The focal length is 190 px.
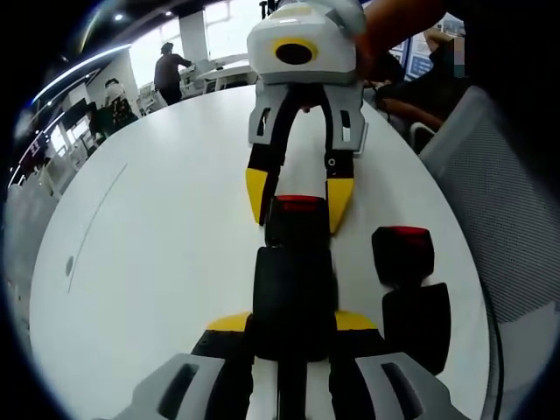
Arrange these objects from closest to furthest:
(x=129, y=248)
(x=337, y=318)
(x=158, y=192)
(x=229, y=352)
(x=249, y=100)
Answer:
(x=229, y=352) < (x=337, y=318) < (x=129, y=248) < (x=158, y=192) < (x=249, y=100)

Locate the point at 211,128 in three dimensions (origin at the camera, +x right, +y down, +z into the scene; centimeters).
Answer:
(-15.0, -18.4, 30.6)

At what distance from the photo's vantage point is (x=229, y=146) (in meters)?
0.256

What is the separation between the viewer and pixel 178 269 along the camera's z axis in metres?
0.146

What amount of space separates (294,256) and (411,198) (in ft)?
0.559

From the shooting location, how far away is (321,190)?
19.5cm

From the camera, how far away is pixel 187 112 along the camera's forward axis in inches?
15.88

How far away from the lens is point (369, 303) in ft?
0.416

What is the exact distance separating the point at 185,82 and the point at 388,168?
4285 millimetres

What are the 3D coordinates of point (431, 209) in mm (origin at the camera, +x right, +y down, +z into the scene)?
(178, -16, 179)

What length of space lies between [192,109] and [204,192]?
40.2 cm

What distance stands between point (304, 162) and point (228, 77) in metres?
2.293

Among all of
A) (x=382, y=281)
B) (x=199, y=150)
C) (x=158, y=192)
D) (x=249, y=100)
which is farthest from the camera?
(x=249, y=100)

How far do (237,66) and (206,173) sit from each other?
1.944 metres

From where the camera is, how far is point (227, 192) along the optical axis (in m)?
0.199

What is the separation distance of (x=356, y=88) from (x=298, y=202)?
0.109m

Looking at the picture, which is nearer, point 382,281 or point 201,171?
point 382,281

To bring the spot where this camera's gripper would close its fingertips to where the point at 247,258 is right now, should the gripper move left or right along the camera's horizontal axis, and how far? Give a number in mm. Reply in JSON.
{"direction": "left", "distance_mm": 38}

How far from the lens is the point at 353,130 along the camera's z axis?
0.413 feet

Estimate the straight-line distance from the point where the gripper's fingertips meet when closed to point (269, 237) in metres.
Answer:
0.056

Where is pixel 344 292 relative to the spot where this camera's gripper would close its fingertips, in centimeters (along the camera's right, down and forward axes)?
(4.1, -0.4, 1.8)

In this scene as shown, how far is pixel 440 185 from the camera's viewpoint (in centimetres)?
21.2

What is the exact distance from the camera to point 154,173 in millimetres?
235

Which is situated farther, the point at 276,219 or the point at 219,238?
the point at 219,238

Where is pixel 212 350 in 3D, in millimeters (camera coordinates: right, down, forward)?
(-33, 56, 62)

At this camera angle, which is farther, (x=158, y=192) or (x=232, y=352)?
(x=158, y=192)

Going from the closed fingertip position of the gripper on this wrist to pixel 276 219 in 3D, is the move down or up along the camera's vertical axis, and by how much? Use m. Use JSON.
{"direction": "up", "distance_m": 0.061}
